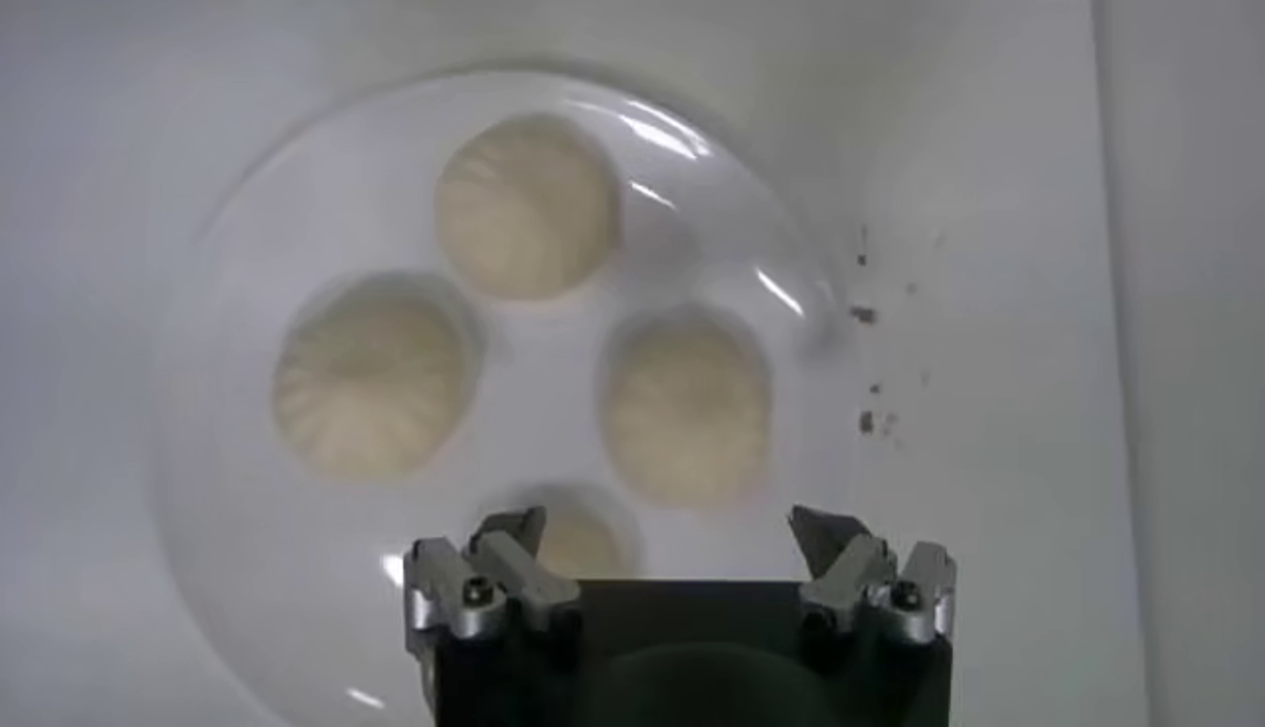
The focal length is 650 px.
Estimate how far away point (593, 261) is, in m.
0.308
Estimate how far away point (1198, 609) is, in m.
0.311
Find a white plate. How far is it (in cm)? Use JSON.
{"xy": [283, 542], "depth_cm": 28.5}
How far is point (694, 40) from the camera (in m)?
0.330
